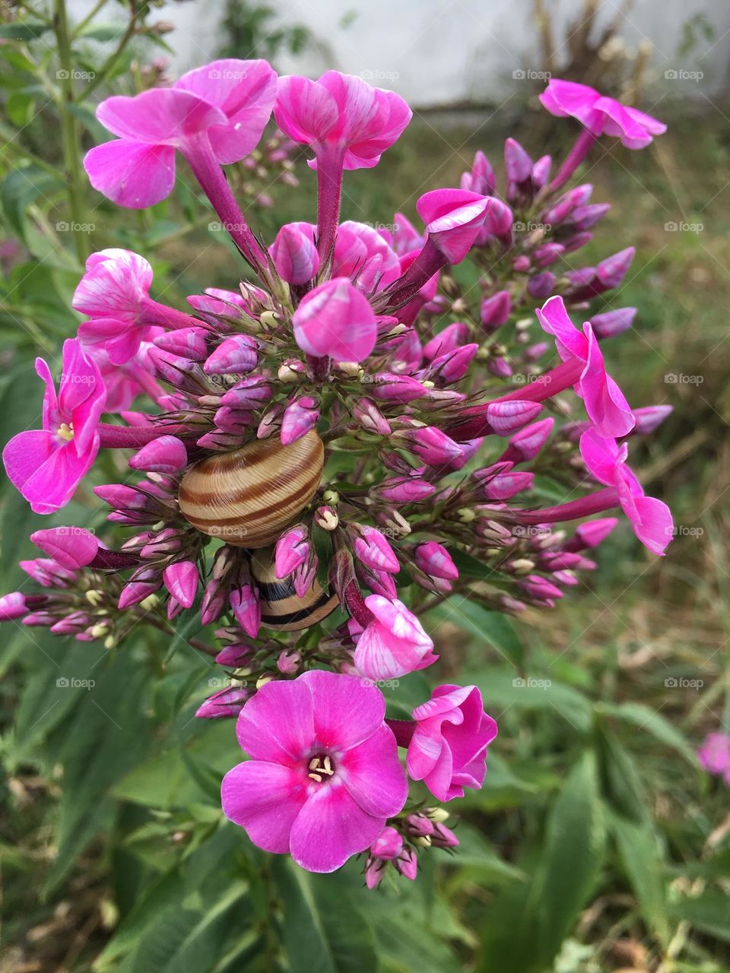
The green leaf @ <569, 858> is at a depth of 25.8 cm.
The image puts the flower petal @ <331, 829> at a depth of 12.6 cm.
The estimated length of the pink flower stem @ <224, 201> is 2.3 cm.
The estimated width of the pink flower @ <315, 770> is 2.5 cm.
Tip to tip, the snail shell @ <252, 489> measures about 2.0 cm.
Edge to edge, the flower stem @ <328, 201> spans 0.3 cm.
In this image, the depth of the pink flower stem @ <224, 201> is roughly 14.7 cm.
